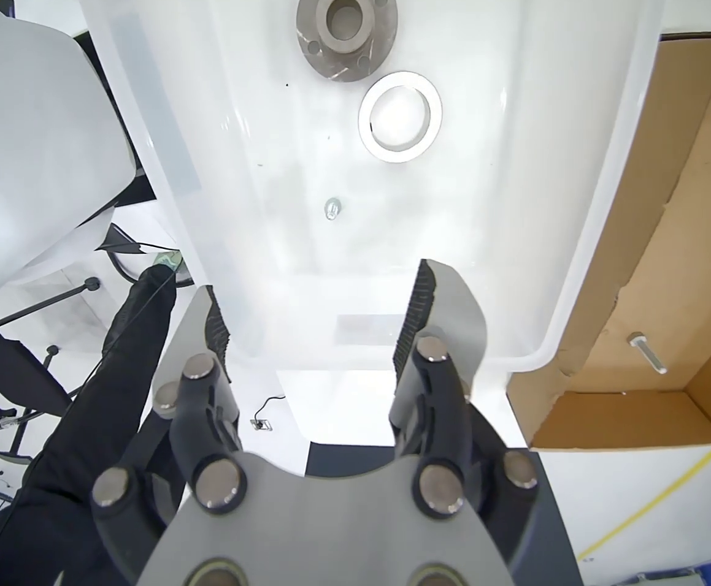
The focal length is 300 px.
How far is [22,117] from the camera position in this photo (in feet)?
0.545

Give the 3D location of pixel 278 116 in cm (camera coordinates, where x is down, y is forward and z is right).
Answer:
(-11.8, 18.9, -5.3)

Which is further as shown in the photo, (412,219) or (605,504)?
(605,504)

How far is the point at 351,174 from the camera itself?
0.693ft

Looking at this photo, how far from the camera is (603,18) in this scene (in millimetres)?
151

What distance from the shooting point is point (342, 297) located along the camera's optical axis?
0.278m

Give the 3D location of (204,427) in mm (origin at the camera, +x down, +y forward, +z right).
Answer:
(33, 69, -37)

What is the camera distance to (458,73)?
0.568 feet

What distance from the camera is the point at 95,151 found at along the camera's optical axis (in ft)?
0.730

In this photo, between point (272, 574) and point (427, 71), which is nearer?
point (272, 574)

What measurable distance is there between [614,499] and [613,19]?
3.226 meters

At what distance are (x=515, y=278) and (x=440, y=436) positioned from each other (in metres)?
0.223

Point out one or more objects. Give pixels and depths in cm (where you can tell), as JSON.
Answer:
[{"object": "flange", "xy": [380, 40], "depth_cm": 15.4}, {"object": "long bolt", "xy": [647, 353], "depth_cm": 27.3}, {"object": "ring", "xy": [399, 153]}]

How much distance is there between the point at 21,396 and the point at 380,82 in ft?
5.898

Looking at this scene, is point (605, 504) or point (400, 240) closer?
point (400, 240)

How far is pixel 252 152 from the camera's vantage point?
0.667ft

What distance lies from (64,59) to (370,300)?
320 mm

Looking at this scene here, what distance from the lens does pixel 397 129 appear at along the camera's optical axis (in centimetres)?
19.3
